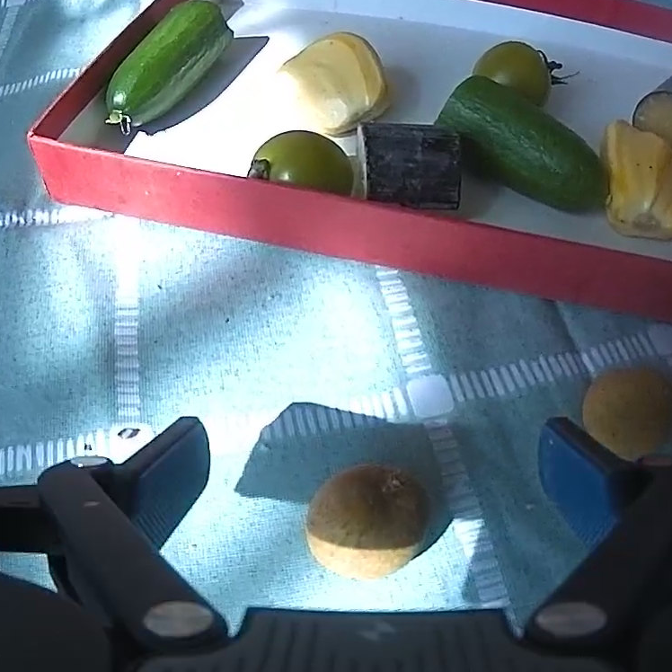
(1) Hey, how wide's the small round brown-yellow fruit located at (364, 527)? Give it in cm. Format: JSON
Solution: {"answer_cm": 2.9}
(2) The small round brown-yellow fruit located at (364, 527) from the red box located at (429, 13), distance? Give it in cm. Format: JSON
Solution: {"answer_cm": 28.0}
